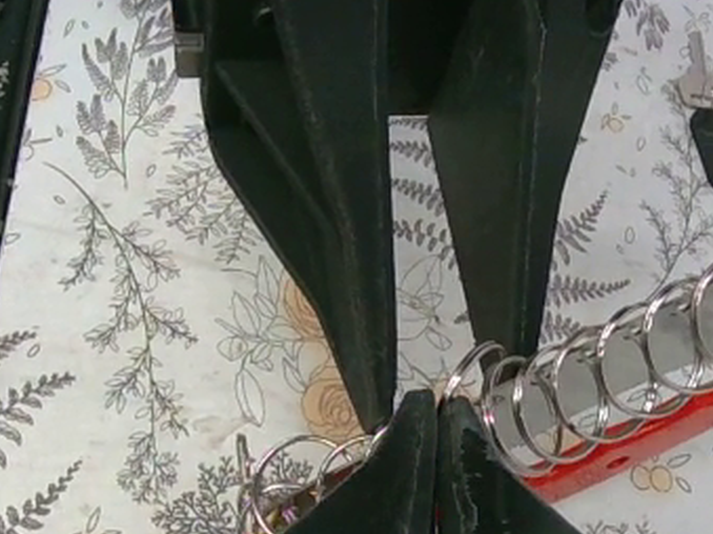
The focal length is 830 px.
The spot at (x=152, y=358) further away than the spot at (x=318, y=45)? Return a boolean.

True

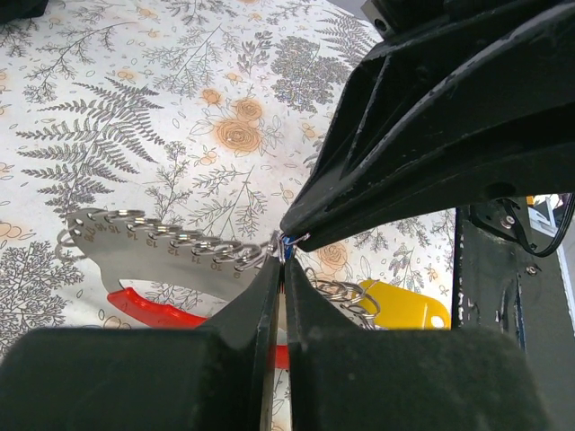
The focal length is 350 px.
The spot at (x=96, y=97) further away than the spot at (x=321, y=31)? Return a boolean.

False

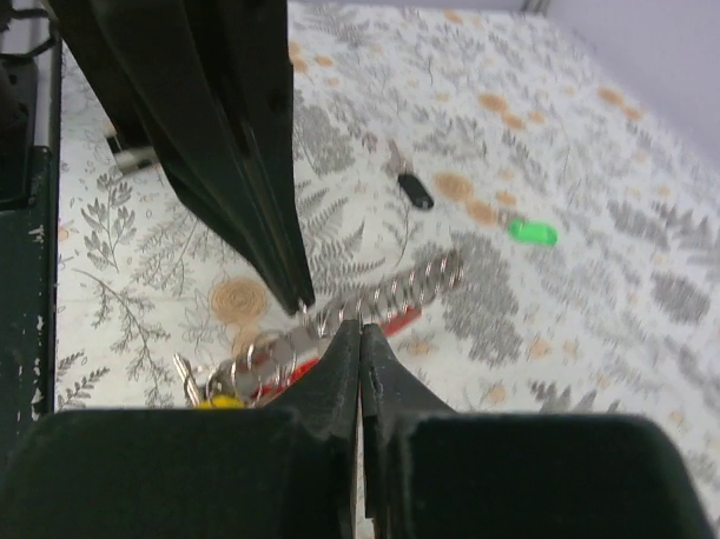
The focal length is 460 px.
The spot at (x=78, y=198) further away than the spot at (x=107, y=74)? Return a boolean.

True

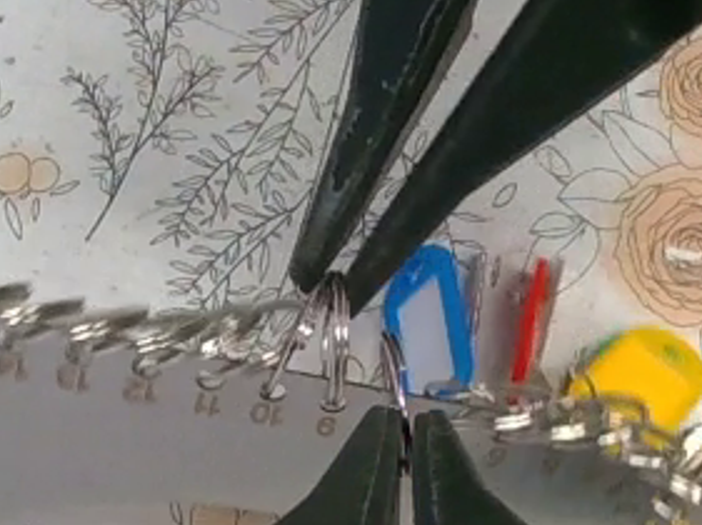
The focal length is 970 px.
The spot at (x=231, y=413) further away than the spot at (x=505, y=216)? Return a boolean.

False

